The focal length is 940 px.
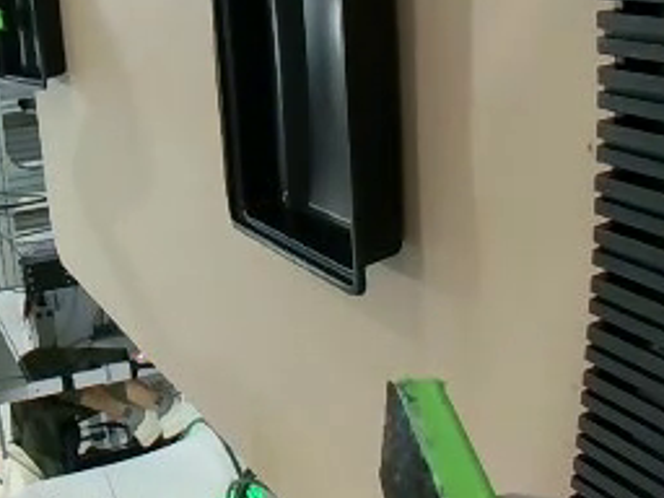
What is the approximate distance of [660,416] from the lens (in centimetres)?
26.5

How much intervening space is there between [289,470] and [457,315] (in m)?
0.230

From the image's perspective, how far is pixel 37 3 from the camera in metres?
0.877

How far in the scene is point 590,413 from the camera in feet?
0.969

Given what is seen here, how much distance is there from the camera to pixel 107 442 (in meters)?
3.327

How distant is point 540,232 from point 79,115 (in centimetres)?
64.1

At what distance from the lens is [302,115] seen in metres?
0.474

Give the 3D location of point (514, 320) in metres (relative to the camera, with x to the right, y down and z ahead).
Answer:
(0.070, 0.027, 0.354)

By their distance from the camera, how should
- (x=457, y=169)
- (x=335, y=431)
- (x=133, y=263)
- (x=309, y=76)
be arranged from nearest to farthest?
(x=457, y=169) → (x=309, y=76) → (x=335, y=431) → (x=133, y=263)

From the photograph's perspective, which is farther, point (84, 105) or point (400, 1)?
point (84, 105)

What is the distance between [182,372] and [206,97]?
0.803 ft

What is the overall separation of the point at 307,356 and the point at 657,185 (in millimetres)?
295

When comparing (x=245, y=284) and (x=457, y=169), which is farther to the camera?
(x=245, y=284)

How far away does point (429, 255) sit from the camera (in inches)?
15.70

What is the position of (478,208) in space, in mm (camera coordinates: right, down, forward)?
(57, -15, 361)

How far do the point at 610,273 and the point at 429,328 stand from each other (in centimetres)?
13.7

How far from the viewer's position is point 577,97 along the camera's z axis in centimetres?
30.1

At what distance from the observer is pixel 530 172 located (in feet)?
1.082

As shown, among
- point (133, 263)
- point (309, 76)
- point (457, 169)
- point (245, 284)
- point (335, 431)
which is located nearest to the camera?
point (457, 169)

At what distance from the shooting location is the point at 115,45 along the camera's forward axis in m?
0.733

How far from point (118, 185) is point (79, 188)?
13.5 cm

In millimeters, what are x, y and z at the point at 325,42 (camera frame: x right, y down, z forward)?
(-2, -97, 439)
